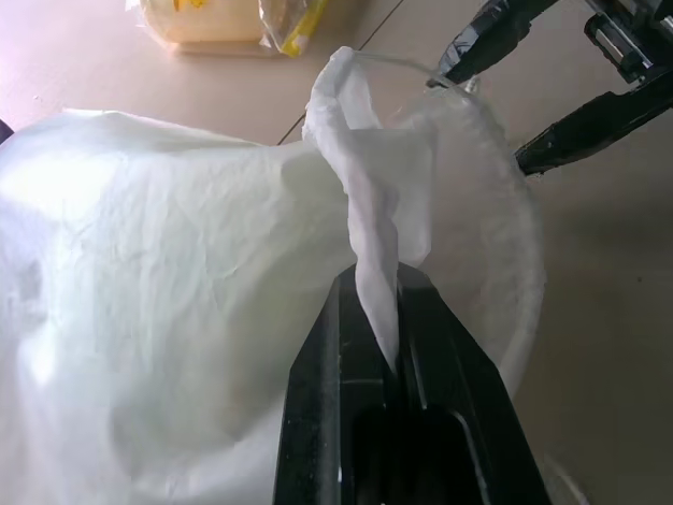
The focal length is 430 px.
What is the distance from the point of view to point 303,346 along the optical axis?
0.215ft

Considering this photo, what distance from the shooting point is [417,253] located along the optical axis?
98 mm

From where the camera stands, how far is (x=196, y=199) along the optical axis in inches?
4.17

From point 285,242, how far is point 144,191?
4.5cm

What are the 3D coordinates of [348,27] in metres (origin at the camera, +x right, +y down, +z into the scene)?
(0.009, -0.167, 0.313)

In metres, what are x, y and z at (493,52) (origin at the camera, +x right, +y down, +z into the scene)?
(0.070, -0.089, 0.187)

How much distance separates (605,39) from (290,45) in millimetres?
191

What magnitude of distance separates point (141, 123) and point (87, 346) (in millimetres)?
81

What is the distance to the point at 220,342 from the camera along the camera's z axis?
9.1 cm

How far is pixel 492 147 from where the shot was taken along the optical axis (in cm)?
12.0

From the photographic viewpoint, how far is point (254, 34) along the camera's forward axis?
284 millimetres

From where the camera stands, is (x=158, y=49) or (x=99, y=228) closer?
(x=99, y=228)

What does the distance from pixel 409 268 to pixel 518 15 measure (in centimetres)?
15.8

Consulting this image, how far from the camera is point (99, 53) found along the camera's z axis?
35.1 cm

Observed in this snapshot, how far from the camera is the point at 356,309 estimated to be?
0.07 m

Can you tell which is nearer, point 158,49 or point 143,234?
point 143,234

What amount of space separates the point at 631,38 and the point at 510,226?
0.10m

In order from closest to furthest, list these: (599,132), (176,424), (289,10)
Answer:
(176,424), (599,132), (289,10)

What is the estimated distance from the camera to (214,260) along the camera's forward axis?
0.320ft

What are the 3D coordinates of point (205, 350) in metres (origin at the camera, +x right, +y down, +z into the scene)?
(-0.028, 0.021, 0.091)

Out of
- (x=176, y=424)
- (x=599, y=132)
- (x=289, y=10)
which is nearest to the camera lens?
(x=176, y=424)
